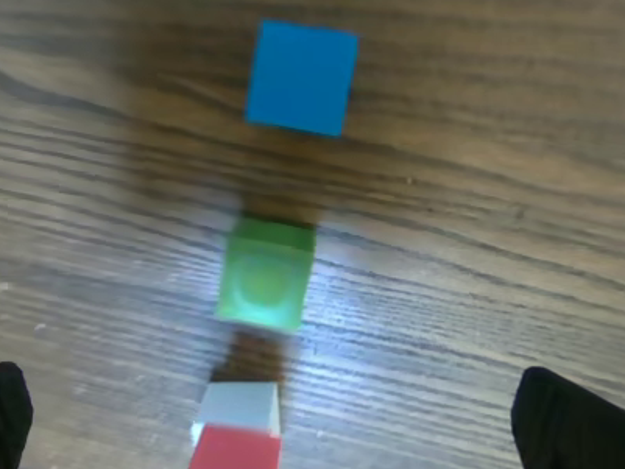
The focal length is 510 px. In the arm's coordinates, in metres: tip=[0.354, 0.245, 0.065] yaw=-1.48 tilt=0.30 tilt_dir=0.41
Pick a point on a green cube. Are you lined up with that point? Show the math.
Green cube: at (271, 246)
Spot straight below the gripper: (287, 303)
Error right in the image ≈ -0.004 m
Error up in the image ≈ 0.017 m
Image right, in the arm's axes = (cos(yaw), sin(yaw)) = (cos(-1.48), sin(-1.48)) = (0.091, -0.996)
Image up, in the arm's axes = (-sin(yaw), cos(yaw)) = (0.996, 0.091)
Move = error right · image right + error up · image up = -0.004 · (0.091, -0.996) + 0.017 · (0.996, 0.091) = (0.017, 0.006) m
Target = tip + move = (0.354, 0.245) + (0.017, 0.006) = (0.371, 0.251) m
Distance to move = √(0.017² + 0.006²) = 0.018 m
Lined up (within 0.02 m)? 0.018 < 0.02, so yes
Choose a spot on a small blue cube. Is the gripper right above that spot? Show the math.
Small blue cube: at (306, 55)
Spot straight below the gripper: (287, 303)
Error right in the image ≈ 0.003 m
Error up in the image ≈ 0.069 m
Image right, in the arm's axes = (cos(yaw), sin(yaw)) = (cos(-1.48), sin(-1.48)) = (0.091, -0.996)
Image up, in the arm's axes = (-sin(yaw), cos(yaw)) = (0.996, 0.091)
Move = error right · image right + error up · image up = 0.003 · (0.091, -0.996) + 0.069 · (0.996, 0.091) = (0.069, 0.003) m
Target = tip + move = (0.354, 0.245) + (0.069, 0.003) = (0.423, 0.248) m
Distance to move = √(0.069² + 0.003²) = 0.069 m
Lined up (within 0.02 m)? 0.069 ≥ 0.02, so no
